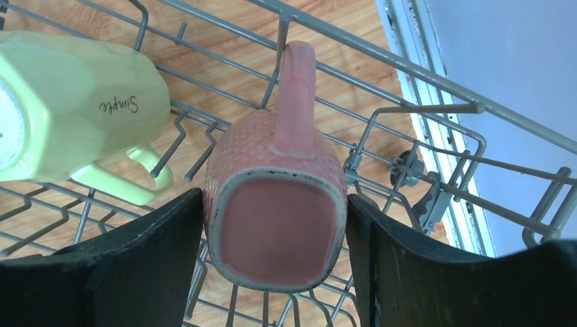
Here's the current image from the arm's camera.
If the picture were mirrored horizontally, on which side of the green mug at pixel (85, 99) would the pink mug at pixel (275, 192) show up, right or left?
Left
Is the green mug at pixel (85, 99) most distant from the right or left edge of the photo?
Right
